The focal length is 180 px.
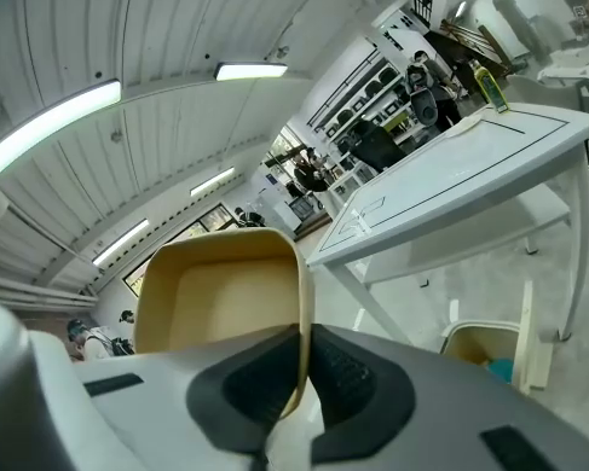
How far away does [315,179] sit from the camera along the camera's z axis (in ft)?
10.51

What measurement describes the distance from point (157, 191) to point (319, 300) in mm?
3229

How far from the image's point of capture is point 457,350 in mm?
399

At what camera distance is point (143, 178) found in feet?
7.89

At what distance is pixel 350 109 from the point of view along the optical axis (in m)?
2.88

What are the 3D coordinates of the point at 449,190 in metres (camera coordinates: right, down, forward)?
(0.310, -0.092, 0.290)

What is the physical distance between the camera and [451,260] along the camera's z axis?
1.315 ft

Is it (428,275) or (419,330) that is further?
(428,275)

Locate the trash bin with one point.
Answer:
(486, 347)

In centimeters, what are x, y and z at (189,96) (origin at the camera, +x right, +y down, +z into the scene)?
(-137.2, -178.0, 183.2)

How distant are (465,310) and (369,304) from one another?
1.976ft

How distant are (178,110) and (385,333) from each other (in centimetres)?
322.2

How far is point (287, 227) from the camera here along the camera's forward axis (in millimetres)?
5944

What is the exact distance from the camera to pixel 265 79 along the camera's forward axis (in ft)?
8.23

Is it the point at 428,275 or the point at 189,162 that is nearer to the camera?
the point at 428,275

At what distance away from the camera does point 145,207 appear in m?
2.80

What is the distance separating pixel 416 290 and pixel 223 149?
4.22 metres

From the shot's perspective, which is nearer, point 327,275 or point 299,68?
point 327,275

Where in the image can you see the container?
(219, 301)
